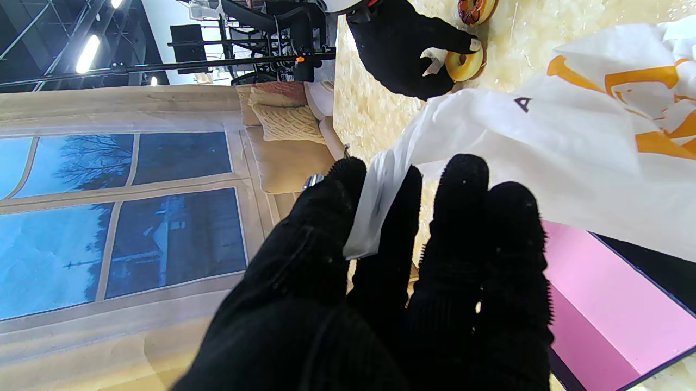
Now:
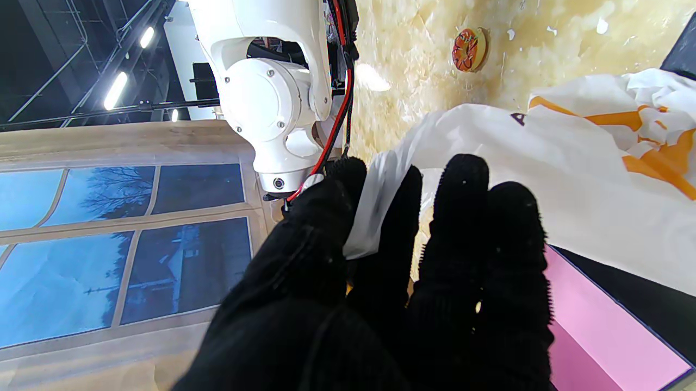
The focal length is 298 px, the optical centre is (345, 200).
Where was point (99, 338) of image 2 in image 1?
[83, 313]
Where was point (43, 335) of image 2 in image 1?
[22, 311]
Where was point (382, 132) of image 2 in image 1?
[376, 97]
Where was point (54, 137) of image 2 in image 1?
[20, 102]
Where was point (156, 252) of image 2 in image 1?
[140, 224]
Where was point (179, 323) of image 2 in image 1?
[168, 296]
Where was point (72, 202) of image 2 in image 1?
[45, 172]
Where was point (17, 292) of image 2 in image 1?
out of view
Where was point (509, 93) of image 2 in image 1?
[520, 48]
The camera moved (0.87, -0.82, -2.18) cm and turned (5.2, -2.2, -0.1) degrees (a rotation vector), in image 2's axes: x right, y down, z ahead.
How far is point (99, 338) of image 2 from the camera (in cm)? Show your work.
Same point in image 1: (83, 313)
Lens distortion: small
Corrected for the turn = (83, 313) rotated by (-5.2, 2.2, 0.1) degrees = (93, 340)
Shift in x = 93 − 99 = -6 px, too small to triangulate
Estimated depth ≈ 45.5 cm
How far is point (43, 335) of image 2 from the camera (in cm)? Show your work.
Same point in image 1: (22, 311)
Lens distortion: too large to triangulate
Estimated depth ≈ 44.7 cm
